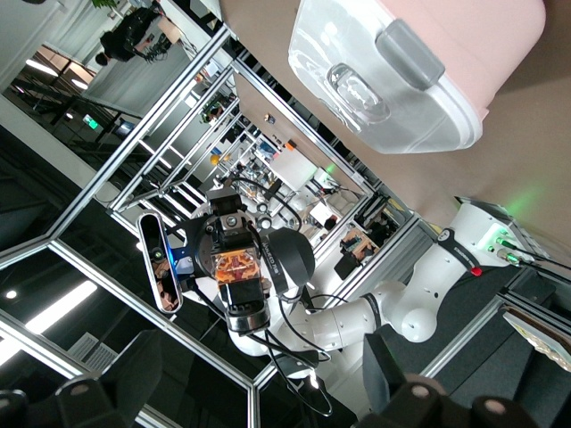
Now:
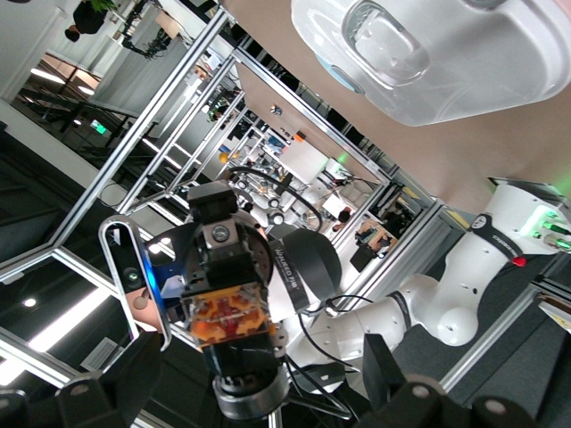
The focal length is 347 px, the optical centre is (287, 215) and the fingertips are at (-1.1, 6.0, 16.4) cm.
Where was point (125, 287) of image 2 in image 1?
[152, 262]
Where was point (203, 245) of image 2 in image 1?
[219, 228]
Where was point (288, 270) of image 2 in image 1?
[272, 259]
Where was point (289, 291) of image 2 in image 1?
[272, 276]
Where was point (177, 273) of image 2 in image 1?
[189, 254]
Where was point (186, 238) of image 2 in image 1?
[197, 229]
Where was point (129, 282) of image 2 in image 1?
[155, 258]
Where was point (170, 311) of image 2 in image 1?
[182, 283]
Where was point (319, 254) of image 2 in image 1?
[298, 249]
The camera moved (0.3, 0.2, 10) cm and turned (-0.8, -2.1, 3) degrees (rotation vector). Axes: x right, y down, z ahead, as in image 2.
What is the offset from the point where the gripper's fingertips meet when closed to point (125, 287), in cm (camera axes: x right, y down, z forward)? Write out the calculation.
In image 1: (152, 262)
Lens distortion: small
With the camera's turn undone = (152, 262) rotated by (0.8, 2.1, -3) degrees = (169, 263)
Shift in x = 169 - 125 = 44 px
Pixels from centre = 169 - 287 = -118 px
Depth = (focal length · move right - pixels from centre · move ahead) / shift = (347 · 0.3 - (-118) · 10) / 44 = (104.1 - (-1180)) / 44 = 1284.1 / 44 = 29.2 cm
Right of the camera ≈ -13.8 cm
Down from the camera ≈ 6.1 cm
Offset = (right, down, depth) - fingertips = (-13.8, 6.1, 29.2) - (-1.1, 6.0, 16.4) = (-12.7, 0.1, 12.8) cm
Between the fingers? no
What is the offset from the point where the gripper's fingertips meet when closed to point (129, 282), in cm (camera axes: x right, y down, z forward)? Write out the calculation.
In image 1: (155, 258)
Lens distortion: small
With the camera's turn undone = (155, 258) rotated by (0.8, 2.1, -3) degrees = (172, 259)
Shift in x = 172 - 129 = 43 px
Pixels from centre = 172 - 287 = -115 px
Depth = (focal length · move right - pixels from centre · move ahead) / shift = (347 · 0.3 - (-115) · 10) / 43 = (104.1 - (-1150)) / 43 = 1254.1 / 43 = 29.2 cm
Right of the camera ≈ -13.4 cm
Down from the camera ≈ 5.7 cm
Offset = (right, down, depth) - fingertips = (-13.4, 5.7, 29.2) - (-1.1, 6.0, 16.4) = (-12.3, -0.3, 12.8) cm
Between the fingers? no
